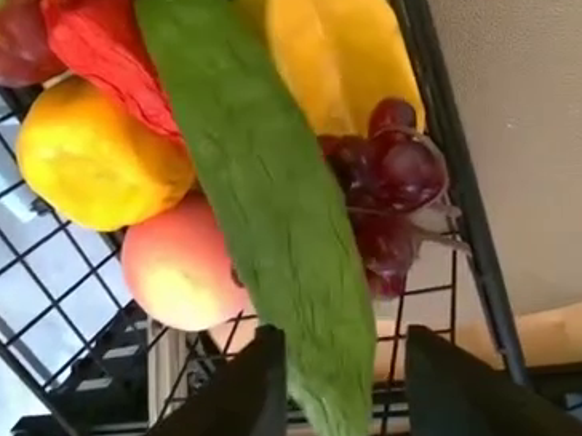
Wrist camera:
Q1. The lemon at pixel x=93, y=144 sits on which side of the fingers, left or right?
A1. Left.

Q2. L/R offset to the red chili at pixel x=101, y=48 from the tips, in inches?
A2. Left 3 inches.

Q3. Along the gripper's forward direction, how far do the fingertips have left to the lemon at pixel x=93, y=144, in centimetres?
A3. 10 centimetres.

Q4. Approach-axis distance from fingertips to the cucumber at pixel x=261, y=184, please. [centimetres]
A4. 5 centimetres.

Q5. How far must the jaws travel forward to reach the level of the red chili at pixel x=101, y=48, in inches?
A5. 3 inches.

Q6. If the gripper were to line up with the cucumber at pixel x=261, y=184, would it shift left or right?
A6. Left.

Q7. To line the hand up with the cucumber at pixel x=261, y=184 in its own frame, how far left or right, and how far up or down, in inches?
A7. Left 1 inch, then up 1 inch.

